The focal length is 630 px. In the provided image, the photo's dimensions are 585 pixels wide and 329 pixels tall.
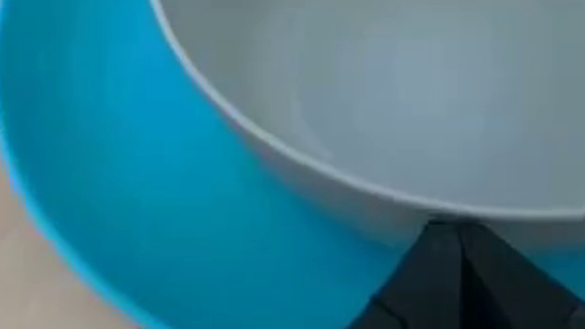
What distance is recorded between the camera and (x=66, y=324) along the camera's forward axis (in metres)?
0.17

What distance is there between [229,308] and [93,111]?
0.07 meters

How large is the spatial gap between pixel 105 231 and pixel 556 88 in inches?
5.11

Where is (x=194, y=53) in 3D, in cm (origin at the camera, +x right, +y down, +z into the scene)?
(-2.3, -2.7, 15.9)

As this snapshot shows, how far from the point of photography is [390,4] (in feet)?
0.65

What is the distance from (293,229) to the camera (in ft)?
0.56

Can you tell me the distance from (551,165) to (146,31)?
0.13 m

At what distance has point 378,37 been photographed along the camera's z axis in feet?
0.64

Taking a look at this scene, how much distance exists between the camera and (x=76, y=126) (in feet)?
0.59

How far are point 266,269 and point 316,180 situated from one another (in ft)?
0.16

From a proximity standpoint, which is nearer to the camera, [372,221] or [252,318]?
[372,221]

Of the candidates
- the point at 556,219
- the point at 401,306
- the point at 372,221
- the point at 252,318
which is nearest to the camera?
the point at 401,306

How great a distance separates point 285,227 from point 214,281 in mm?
24

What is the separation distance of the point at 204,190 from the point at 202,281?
2.9cm

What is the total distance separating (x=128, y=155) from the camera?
18.3cm

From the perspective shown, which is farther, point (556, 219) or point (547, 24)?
point (547, 24)

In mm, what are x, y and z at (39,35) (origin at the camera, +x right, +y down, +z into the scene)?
(-70, -37, 190)

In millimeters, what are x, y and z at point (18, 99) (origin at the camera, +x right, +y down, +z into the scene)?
(-69, -17, 175)

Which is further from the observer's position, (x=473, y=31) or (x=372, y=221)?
(x=473, y=31)

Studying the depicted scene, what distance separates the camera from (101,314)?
17.3 centimetres

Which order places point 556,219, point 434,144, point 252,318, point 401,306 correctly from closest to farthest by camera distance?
point 401,306, point 556,219, point 252,318, point 434,144

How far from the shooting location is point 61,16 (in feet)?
0.65

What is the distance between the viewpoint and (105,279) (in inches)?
5.66
